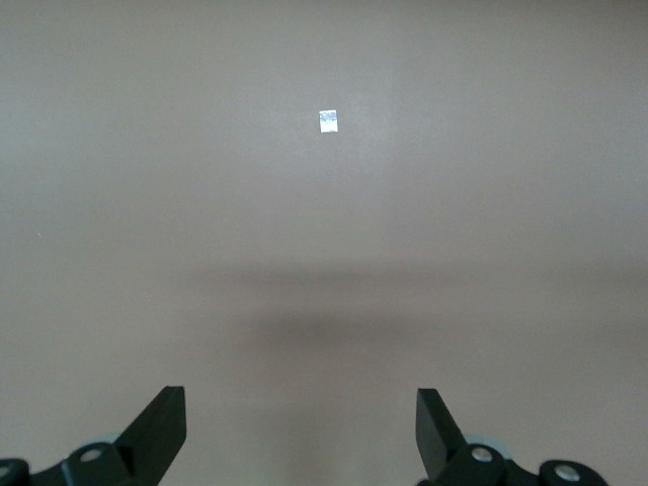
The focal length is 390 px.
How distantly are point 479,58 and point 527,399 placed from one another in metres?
0.525

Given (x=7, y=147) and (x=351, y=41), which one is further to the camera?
(x=7, y=147)

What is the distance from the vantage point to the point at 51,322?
633 millimetres

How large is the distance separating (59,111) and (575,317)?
0.841 m

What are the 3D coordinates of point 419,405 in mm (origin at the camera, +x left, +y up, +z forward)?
(-35, -60, 149)

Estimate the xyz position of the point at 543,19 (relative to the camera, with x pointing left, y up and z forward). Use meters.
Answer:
(-0.297, 0.313, 0.535)

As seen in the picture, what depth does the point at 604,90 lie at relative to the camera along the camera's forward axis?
546 mm

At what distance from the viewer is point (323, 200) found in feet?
1.921

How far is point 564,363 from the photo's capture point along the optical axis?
61.1 centimetres

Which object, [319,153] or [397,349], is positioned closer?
[319,153]

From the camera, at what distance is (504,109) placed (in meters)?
0.556

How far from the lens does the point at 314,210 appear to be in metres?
0.588

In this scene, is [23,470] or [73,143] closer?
[23,470]

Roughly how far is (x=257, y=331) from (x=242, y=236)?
15.3 centimetres

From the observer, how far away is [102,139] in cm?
58.3

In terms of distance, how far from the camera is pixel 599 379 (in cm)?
61.3

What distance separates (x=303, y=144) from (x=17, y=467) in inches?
20.49

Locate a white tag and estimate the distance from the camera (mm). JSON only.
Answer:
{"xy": [327, 122], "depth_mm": 567}
